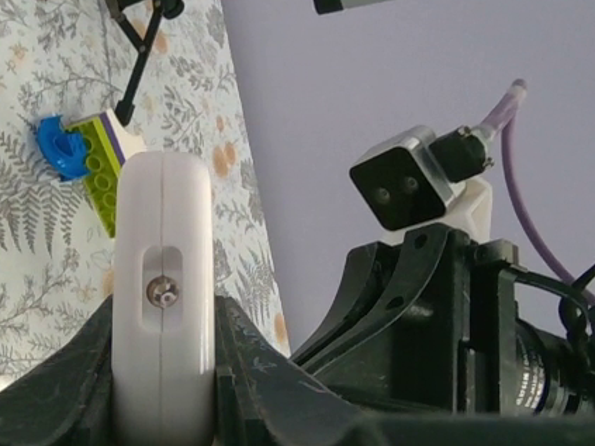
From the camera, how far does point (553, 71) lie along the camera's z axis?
29.45 inches

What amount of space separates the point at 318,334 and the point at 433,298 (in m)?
0.048

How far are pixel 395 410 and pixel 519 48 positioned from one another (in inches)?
24.27

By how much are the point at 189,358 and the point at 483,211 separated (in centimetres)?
22.8

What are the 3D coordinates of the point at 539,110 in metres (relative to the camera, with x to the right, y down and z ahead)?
(0.271, -0.129, 0.756)

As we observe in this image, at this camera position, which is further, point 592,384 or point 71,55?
point 71,55

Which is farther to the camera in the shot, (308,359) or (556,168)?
(556,168)

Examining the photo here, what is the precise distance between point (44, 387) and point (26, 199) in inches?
13.22

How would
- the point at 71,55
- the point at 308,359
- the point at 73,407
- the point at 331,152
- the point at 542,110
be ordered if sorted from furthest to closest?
the point at 331,152 → the point at 542,110 → the point at 71,55 → the point at 308,359 → the point at 73,407

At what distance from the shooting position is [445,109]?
2.562 ft

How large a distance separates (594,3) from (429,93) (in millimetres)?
188

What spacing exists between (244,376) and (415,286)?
165mm

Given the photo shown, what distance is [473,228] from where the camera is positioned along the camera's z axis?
29.1 centimetres

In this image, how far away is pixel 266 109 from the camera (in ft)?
2.752

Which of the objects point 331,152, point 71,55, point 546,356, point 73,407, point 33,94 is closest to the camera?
point 73,407

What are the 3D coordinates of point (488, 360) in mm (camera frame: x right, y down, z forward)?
(73, 54, 253)

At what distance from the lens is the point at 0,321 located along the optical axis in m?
0.344

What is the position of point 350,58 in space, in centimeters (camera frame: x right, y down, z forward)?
(6.4, -21.1, 80.4)

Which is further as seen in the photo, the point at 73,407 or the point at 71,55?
the point at 71,55

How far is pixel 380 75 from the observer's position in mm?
797

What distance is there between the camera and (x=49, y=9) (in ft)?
1.465

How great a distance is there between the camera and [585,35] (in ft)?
2.418

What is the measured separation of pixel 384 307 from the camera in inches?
9.87
